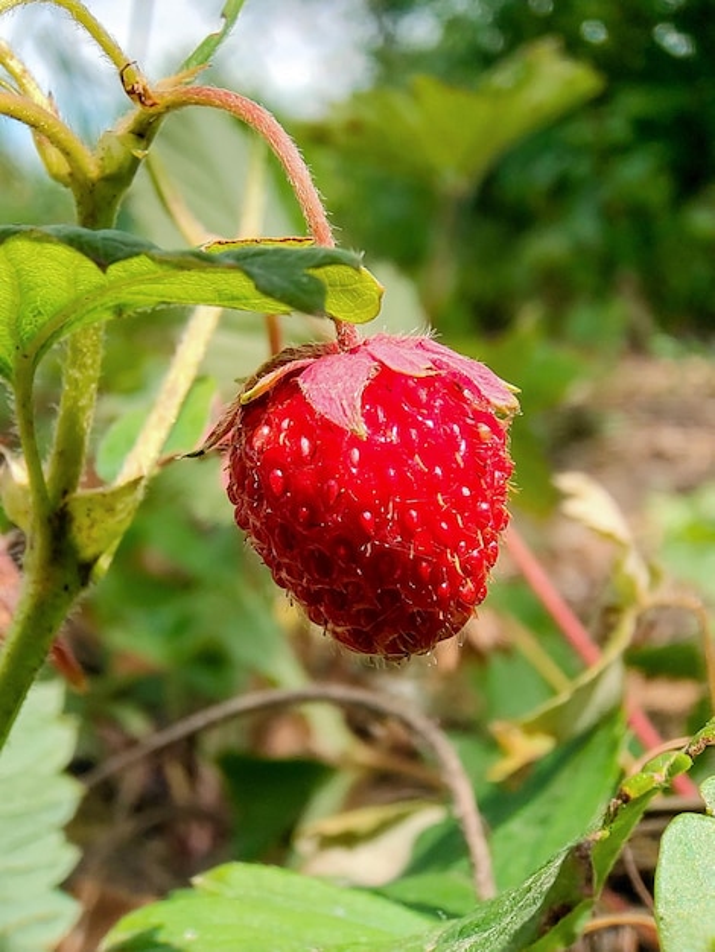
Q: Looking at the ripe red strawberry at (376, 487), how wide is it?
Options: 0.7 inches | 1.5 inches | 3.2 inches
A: 0.7 inches
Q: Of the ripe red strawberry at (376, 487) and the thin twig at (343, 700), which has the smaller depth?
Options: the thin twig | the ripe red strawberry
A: the ripe red strawberry
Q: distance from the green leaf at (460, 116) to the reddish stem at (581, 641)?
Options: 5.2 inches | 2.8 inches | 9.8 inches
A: 5.2 inches
